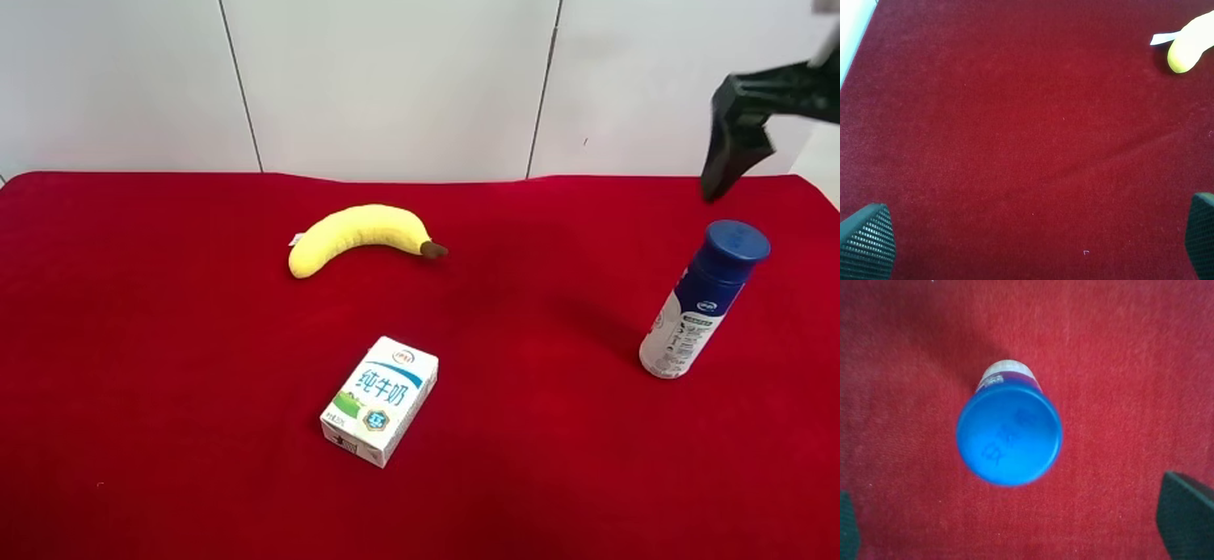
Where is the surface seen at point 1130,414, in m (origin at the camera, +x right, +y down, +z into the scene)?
(0.099, -0.012, 0.357)

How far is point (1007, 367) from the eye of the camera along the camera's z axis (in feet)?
0.877

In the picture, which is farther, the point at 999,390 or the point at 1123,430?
the point at 1123,430

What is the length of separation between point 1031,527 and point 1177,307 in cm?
26.0

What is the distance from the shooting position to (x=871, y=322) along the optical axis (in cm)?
32.4

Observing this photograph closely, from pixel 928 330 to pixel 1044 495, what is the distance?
196mm

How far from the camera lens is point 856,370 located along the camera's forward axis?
33.3 cm

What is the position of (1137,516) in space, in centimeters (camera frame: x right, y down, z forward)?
(11.4, 9.5, 38.5)

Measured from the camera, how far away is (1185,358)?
1.139 ft

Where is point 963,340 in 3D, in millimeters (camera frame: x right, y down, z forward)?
(-62, -80, 332)

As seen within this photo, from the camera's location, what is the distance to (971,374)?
339 mm

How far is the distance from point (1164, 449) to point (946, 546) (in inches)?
9.74

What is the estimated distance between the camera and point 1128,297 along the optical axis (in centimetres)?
33.2

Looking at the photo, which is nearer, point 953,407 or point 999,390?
point 999,390

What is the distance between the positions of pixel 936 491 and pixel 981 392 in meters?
0.227

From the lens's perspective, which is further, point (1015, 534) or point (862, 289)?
point (1015, 534)

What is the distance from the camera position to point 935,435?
35.1 centimetres

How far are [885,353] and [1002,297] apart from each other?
11.8 centimetres

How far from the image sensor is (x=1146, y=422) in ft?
1.182

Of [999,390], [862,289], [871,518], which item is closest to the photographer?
[999,390]

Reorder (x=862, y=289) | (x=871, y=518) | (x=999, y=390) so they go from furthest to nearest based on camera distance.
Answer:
(x=871, y=518) > (x=862, y=289) > (x=999, y=390)

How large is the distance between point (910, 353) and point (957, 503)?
0.508ft

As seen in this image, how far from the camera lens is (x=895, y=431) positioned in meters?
0.348
